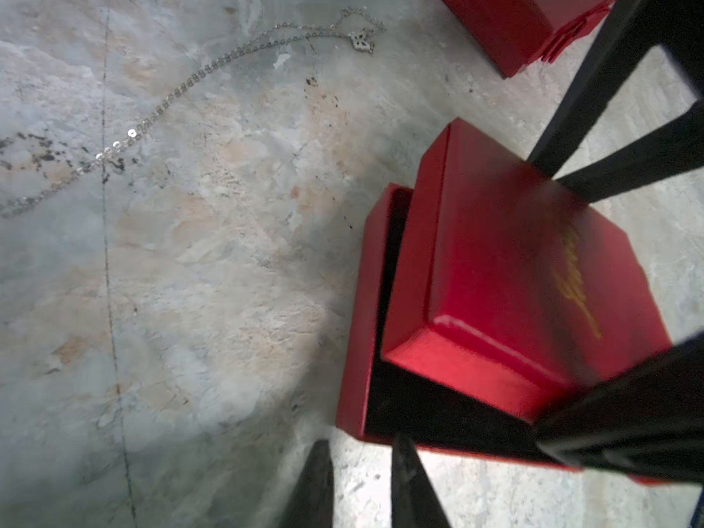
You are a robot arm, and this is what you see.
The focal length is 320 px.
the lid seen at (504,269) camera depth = 85 mm
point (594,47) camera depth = 101 mm
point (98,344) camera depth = 108 mm
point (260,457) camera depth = 111 mm
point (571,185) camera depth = 133 mm
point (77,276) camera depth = 111 mm
